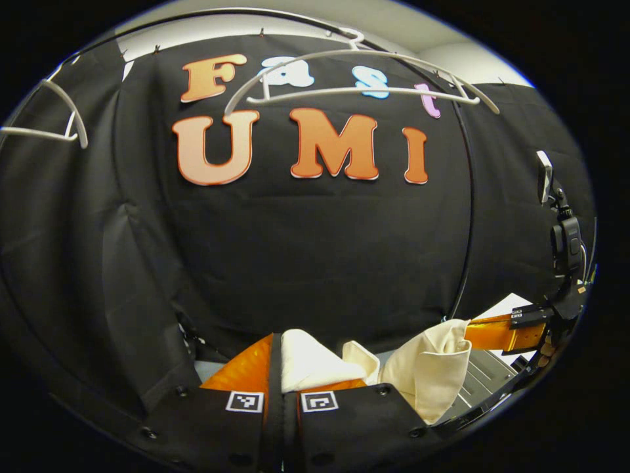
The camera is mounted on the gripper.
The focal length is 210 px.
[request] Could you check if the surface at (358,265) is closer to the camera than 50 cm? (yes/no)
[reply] No.
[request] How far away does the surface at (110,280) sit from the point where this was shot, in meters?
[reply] ~0.421 m.
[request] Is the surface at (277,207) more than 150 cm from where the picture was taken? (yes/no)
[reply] No.
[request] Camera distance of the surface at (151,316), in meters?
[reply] ~0.564 m.
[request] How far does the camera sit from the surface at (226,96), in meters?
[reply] ~0.556 m.
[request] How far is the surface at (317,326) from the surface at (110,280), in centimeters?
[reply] ~90.6 cm.
